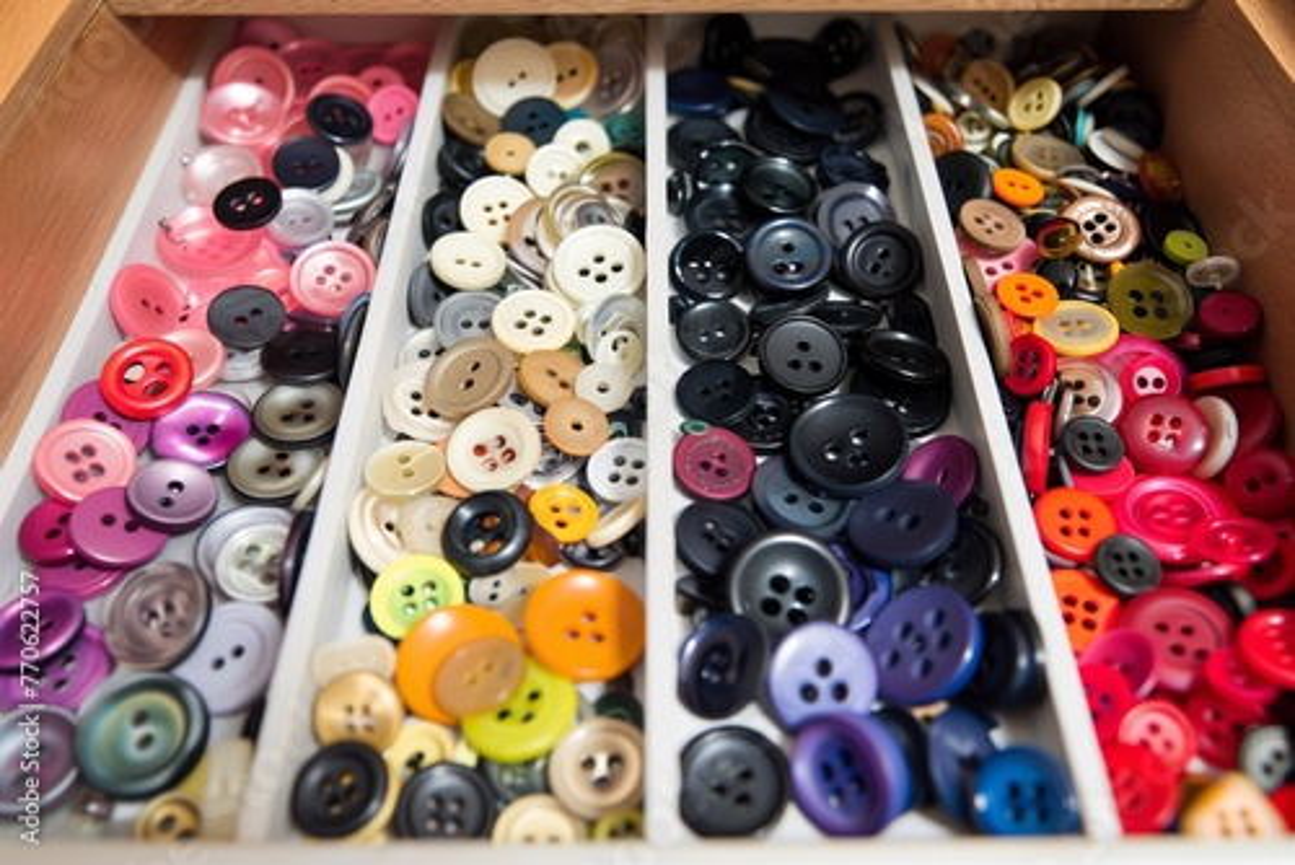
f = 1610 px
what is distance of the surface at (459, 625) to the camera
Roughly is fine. about 32 centimeters
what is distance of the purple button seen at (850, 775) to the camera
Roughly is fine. about 29 centimeters
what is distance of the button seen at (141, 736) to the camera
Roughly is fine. about 30 centimeters
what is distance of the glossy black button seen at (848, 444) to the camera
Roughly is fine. about 34 centimeters
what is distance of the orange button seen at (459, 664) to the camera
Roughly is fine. about 31 centimeters
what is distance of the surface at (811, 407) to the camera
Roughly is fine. about 35 centimeters
